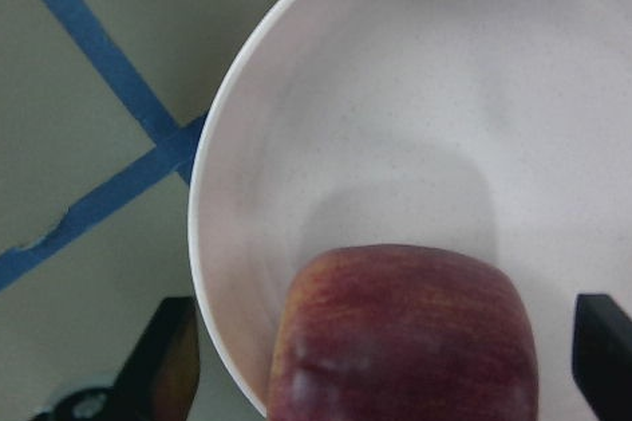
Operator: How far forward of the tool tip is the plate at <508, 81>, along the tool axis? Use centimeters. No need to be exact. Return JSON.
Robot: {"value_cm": 5}
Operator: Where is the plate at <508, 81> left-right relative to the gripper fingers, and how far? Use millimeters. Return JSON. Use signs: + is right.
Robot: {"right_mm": 41}
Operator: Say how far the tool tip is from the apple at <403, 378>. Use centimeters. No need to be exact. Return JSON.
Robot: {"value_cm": 2}
